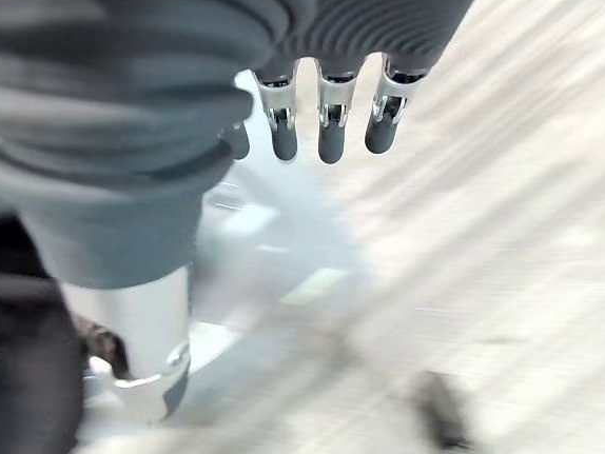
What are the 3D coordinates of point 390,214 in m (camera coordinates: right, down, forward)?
(0.184, -0.026, 0.699)

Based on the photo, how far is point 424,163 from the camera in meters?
0.73

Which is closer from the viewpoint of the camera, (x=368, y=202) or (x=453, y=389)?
(x=453, y=389)

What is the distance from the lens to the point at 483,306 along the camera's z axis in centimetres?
57.4

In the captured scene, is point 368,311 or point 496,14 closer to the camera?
point 368,311

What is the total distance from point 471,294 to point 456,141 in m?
0.34

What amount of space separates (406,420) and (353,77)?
566 mm

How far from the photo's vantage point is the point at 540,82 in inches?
29.16

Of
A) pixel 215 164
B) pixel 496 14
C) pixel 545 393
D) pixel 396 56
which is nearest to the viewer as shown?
pixel 215 164

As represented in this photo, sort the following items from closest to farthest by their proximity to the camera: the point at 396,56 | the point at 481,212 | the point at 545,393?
the point at 396,56 < the point at 545,393 < the point at 481,212

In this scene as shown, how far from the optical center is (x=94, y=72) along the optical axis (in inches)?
1.94

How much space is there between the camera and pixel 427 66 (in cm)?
10.8

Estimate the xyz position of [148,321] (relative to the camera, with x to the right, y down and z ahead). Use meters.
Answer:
(-0.046, 0.028, 0.098)

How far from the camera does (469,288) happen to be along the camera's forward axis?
1.946 ft

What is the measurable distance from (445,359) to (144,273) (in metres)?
0.59

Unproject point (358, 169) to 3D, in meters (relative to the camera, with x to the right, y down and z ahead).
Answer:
(0.129, -0.133, 0.771)

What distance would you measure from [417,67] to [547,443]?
604 millimetres

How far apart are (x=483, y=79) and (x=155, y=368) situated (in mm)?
905

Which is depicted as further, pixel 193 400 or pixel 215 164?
pixel 193 400

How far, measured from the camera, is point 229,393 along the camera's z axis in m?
0.63

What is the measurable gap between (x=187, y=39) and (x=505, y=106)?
85.2 cm

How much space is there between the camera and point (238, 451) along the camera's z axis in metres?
0.58

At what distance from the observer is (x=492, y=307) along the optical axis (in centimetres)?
56.9
